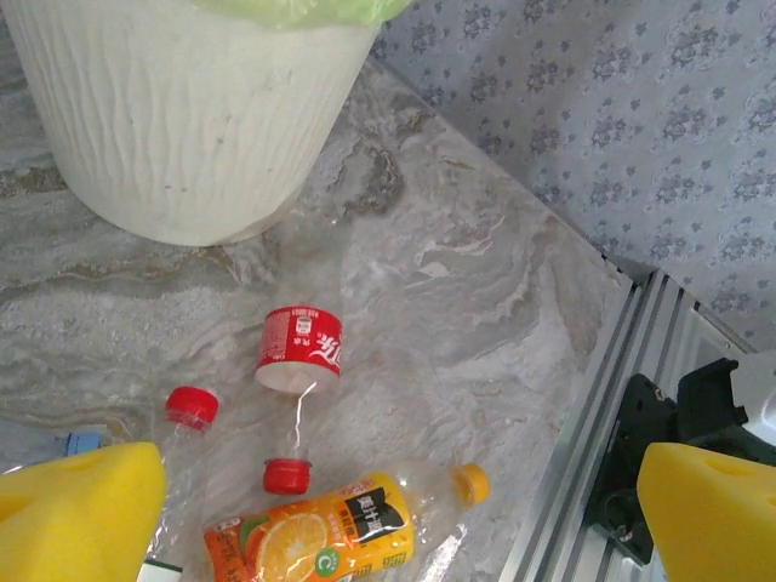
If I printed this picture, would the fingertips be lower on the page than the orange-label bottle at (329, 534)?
No
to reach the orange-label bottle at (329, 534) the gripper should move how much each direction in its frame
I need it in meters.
Left: 0.042 m; down: 0.185 m; forward: 0.126 m
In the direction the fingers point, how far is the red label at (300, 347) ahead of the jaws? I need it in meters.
0.218 m
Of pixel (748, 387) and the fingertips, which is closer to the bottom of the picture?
The fingertips
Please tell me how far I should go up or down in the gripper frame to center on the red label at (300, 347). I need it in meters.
Down: 0.109 m
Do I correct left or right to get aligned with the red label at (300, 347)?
Left
